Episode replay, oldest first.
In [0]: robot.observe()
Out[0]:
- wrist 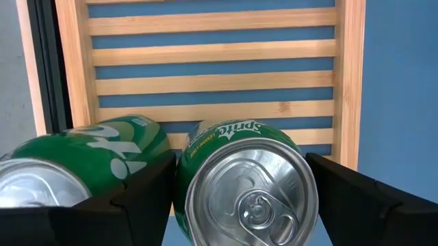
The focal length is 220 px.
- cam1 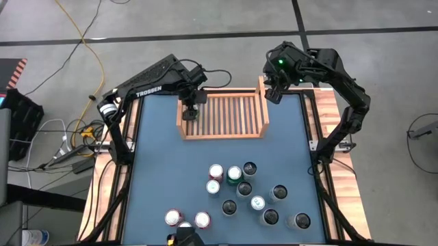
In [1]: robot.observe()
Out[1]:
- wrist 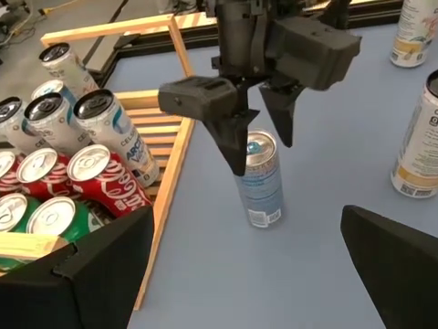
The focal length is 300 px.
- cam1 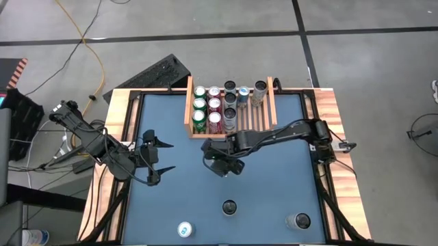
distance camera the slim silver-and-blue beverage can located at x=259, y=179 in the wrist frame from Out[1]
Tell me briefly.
Close to 11.9 inches.
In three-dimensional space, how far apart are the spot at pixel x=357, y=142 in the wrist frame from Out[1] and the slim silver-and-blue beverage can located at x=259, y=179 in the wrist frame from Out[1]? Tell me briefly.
8.5 inches
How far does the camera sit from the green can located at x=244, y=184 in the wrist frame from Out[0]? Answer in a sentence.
The green can located at x=244, y=184 in the wrist frame from Out[0] sits about 3.2 inches away.
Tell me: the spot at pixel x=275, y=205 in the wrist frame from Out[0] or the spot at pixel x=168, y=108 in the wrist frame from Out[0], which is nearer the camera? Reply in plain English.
Going with the spot at pixel x=275, y=205 in the wrist frame from Out[0].
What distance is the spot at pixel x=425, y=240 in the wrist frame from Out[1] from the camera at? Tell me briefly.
Roughly 3.0 inches.
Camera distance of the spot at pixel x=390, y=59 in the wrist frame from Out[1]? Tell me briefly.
21.1 inches.
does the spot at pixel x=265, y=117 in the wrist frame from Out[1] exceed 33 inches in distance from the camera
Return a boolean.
False
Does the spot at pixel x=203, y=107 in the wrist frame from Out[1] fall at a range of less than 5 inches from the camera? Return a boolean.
False
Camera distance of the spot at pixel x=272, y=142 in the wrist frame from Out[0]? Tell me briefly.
It's 3.2 inches away.
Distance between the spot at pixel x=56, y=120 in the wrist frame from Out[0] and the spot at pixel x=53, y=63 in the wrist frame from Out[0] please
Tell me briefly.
It's about 1.9 inches.
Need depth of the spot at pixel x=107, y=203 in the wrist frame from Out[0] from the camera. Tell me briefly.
It's roughly 2.4 inches from the lens.
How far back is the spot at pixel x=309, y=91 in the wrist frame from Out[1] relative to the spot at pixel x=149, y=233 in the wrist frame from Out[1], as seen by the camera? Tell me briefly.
It's 16.9 inches deeper.
